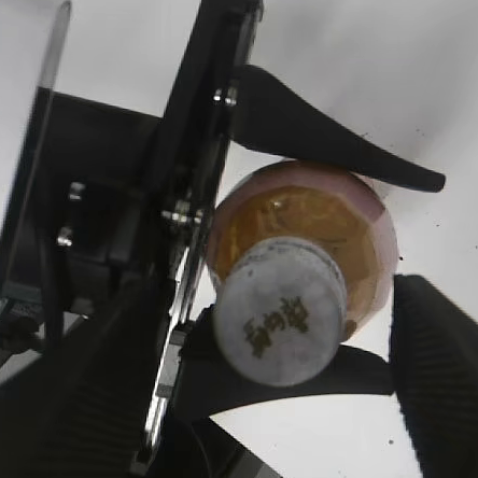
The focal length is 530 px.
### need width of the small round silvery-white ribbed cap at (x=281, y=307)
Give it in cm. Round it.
3

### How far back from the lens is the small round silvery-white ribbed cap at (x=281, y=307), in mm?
113

